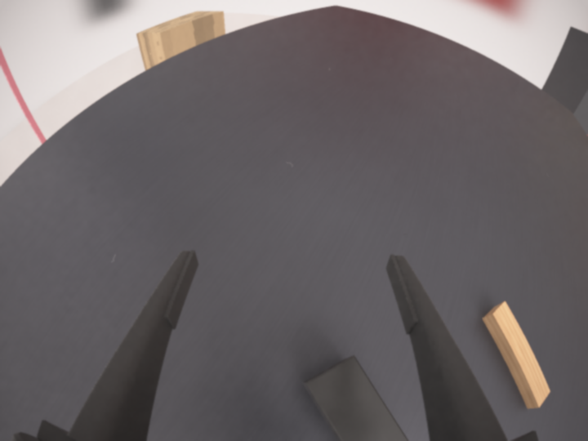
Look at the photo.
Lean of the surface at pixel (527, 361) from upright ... 90 deg
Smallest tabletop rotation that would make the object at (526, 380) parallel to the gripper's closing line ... 65 deg
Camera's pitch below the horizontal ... 55 deg
